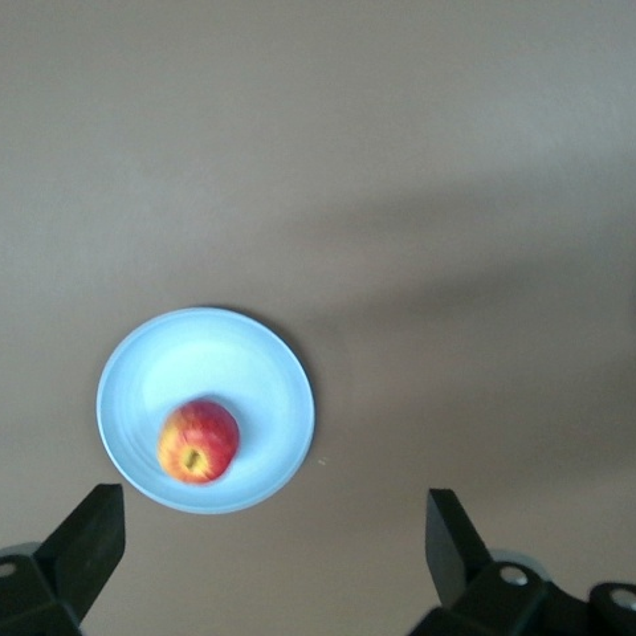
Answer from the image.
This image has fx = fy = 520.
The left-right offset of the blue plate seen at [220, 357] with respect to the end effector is 73 mm left.
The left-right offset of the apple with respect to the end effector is 83 mm left.
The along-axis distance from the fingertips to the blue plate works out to 320 mm.
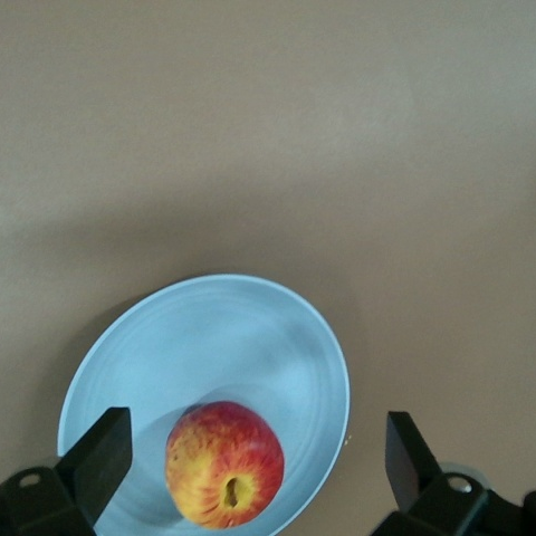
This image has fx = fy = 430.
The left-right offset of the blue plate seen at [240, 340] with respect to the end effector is 23 mm left.
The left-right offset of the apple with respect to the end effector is 27 mm left.
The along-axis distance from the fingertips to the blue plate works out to 147 mm.
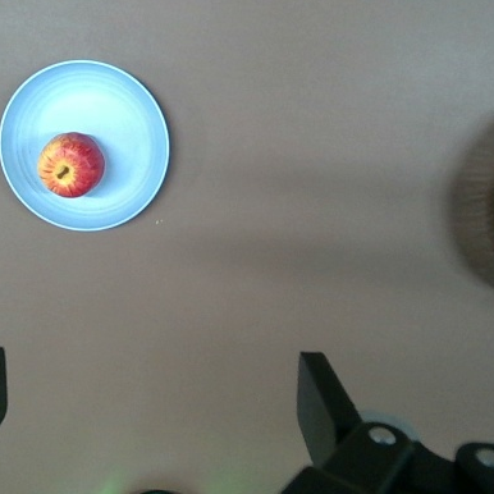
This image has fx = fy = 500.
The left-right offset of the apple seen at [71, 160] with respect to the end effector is 113 mm left.
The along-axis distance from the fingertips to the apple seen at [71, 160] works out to 381 mm.
